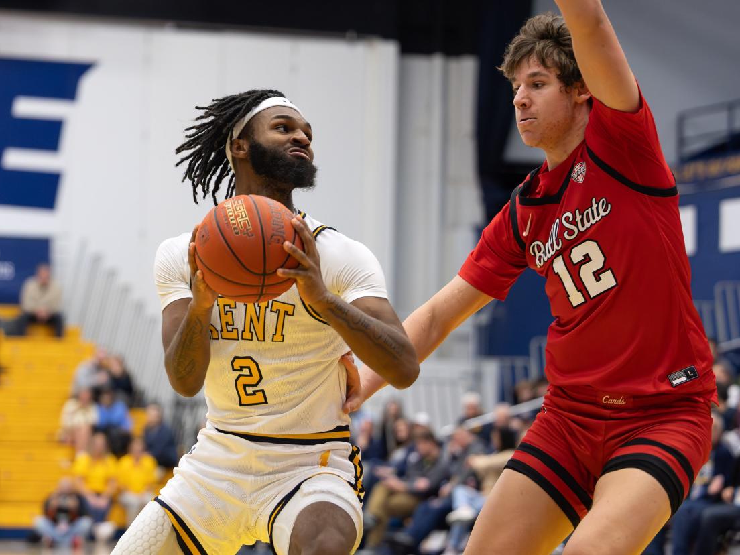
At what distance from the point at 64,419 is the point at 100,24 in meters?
7.88

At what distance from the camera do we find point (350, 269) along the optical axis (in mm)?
4072

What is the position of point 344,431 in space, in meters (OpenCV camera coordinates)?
(-0.10, 0.58, 4.26)

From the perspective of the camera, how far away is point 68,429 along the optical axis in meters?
17.8

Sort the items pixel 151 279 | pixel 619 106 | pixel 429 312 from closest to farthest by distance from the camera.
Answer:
pixel 619 106
pixel 429 312
pixel 151 279

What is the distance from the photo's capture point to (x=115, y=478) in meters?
16.4

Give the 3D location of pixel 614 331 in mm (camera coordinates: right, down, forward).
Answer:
(858, 189, 3962)

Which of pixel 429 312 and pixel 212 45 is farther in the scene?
pixel 212 45

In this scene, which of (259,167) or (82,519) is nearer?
(259,167)

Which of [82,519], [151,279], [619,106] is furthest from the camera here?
[151,279]

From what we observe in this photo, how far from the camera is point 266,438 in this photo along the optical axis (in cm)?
411

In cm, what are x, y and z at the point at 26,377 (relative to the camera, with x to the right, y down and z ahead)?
(-582, 169, 1928)

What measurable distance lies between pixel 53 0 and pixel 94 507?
1007 centimetres

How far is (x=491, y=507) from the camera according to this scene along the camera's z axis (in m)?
4.07

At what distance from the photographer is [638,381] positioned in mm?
3920

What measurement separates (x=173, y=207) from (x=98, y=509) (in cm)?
705

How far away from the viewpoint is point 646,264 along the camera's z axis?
12.9 ft

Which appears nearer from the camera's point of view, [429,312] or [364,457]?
[429,312]

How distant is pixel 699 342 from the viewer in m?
3.96

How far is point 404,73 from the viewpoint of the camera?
22259 millimetres

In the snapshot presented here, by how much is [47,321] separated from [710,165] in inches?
457

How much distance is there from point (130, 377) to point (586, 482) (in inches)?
641

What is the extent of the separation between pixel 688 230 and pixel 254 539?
14.9 m
